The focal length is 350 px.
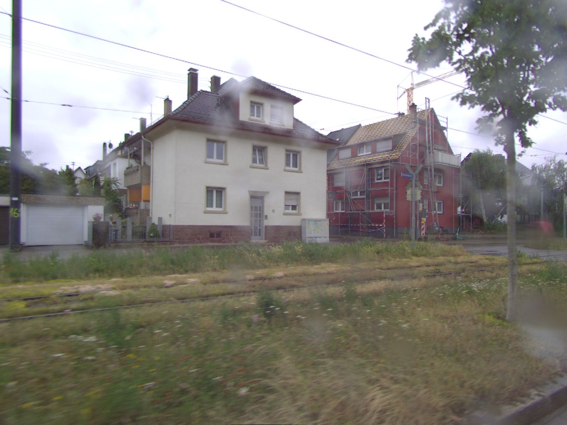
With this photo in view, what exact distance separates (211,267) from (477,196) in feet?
120

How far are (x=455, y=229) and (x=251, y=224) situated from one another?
20.8 metres

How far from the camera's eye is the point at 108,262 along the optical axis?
9.36 m

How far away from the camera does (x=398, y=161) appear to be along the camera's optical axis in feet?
101

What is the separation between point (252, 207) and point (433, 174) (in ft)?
74.1

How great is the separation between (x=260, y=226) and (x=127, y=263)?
43.9 ft

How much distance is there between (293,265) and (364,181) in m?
24.8

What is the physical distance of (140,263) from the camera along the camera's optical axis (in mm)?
10093

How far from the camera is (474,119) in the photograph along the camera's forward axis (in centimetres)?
489

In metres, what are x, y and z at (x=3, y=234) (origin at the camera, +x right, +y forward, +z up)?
(-15.16, 18.13, -1.16)

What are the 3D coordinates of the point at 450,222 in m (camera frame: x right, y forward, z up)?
(17.53, 37.55, -0.99)

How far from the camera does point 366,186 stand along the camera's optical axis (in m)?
33.2

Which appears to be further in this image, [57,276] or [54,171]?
[54,171]

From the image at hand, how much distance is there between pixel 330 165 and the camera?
38.1 m

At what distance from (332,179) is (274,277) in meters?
30.1

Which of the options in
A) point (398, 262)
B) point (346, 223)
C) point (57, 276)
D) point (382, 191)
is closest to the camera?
point (57, 276)

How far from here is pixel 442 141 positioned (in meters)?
37.1

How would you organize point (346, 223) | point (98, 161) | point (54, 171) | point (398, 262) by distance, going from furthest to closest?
point (98, 161)
point (346, 223)
point (54, 171)
point (398, 262)

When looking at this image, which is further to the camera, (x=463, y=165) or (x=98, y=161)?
(x=98, y=161)

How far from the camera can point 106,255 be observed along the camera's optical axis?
9.63 metres

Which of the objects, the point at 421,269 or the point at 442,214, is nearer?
the point at 421,269

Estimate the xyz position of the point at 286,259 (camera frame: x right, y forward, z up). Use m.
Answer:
(0.11, 12.35, -1.61)

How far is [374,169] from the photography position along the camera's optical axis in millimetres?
34485
